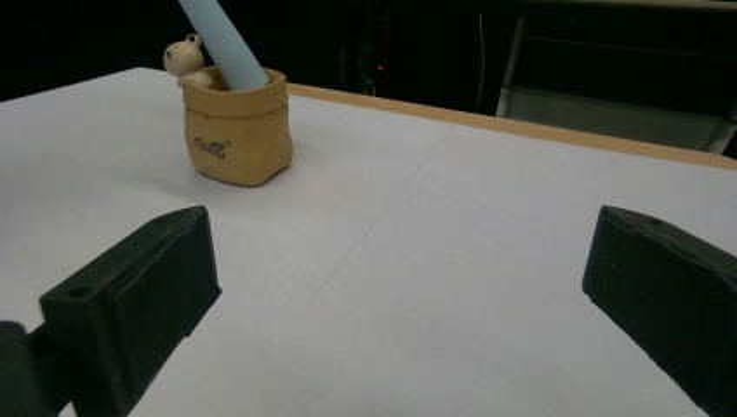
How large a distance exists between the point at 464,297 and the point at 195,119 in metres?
0.225

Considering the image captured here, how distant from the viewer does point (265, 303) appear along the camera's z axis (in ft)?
0.658

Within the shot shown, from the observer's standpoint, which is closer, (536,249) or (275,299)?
(275,299)

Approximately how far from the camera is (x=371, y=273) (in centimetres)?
21.9

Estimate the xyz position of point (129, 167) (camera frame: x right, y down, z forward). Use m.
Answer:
(-0.205, -0.035, 0.323)

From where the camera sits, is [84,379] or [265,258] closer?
[84,379]

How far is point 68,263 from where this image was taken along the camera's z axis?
0.224m

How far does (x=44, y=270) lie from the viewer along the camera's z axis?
0.718 ft

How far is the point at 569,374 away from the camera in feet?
0.548

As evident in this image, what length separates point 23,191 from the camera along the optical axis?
290 mm

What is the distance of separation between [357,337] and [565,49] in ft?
5.280

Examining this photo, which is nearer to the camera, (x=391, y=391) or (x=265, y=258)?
(x=391, y=391)

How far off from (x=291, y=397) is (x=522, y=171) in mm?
259

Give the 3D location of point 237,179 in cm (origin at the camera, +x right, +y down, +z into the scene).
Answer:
(-10.1, -2.2, 29.1)

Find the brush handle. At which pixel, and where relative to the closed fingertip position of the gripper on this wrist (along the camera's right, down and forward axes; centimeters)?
(219, 39), offset (-11.4, -12.7, 15.5)

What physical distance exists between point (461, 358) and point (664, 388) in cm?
8.6

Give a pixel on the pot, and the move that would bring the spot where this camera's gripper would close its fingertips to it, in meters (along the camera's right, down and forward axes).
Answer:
[237, 131], offset (-0.102, -0.062, 0.158)

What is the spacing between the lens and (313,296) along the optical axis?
205 mm

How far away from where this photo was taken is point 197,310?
8.0 cm
